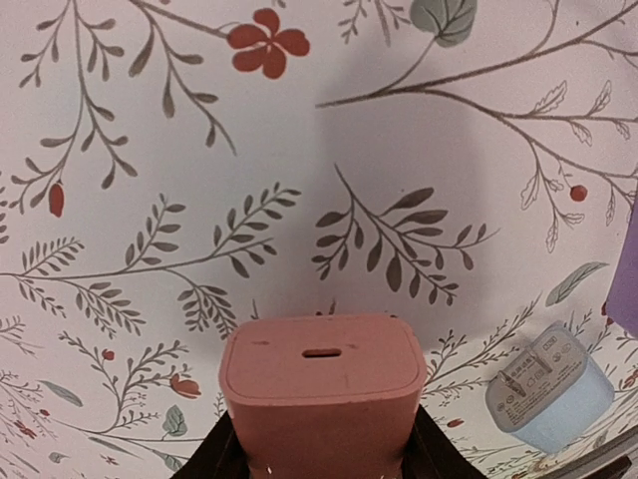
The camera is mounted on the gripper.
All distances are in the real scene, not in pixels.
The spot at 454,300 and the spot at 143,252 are 10 cm apart.
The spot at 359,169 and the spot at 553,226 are 7 cm apart.
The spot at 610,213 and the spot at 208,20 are 14 cm apart.
